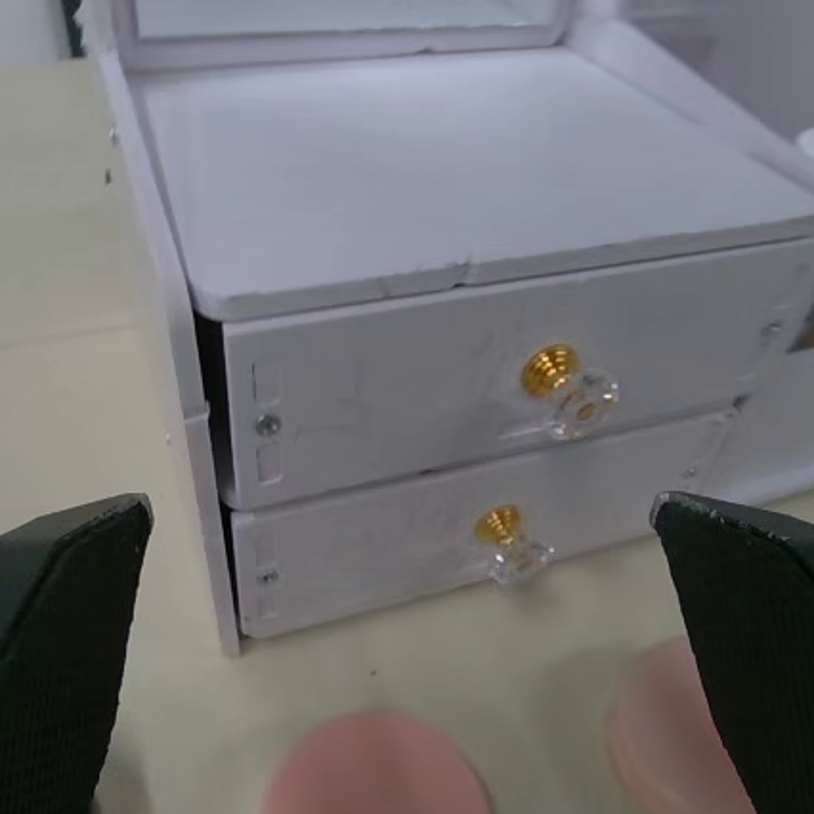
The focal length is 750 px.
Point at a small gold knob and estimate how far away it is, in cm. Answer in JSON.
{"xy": [555, 364], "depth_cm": 17.3}
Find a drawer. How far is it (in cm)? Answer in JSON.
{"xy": [325, 558], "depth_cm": 19.6}
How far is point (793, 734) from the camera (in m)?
0.071
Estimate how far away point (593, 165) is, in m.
0.195
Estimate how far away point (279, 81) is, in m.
0.236
